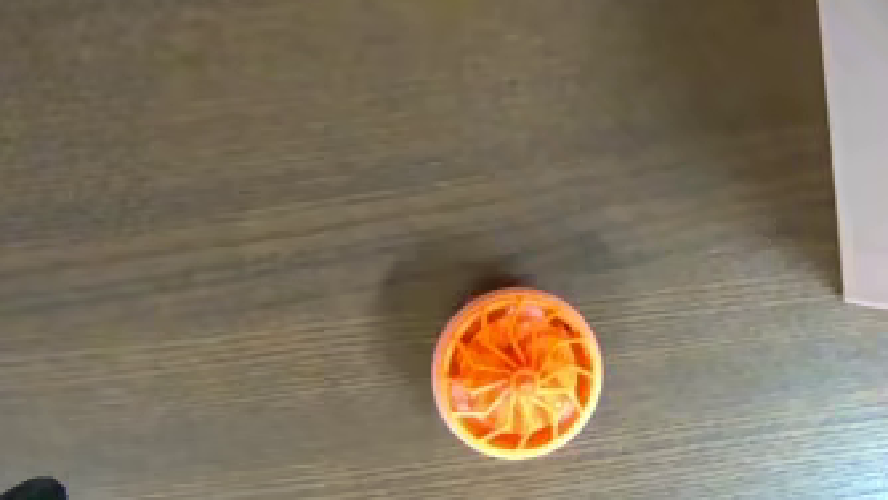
Give me the width of the orange ridged disc at (514,373), please.
2.0 inches

